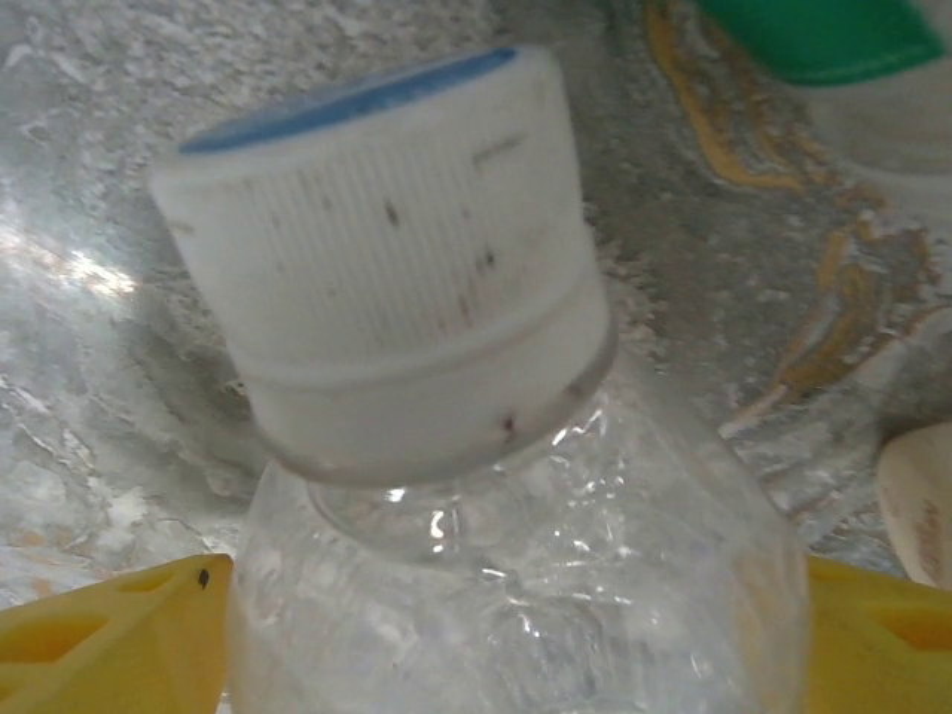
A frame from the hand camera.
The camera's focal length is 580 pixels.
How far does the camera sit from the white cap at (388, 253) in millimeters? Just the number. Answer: 63
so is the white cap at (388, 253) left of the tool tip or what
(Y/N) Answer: Y
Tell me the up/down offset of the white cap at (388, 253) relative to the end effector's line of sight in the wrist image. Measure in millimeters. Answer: up 55
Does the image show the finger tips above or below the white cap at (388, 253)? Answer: below
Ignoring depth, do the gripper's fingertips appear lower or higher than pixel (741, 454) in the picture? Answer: lower
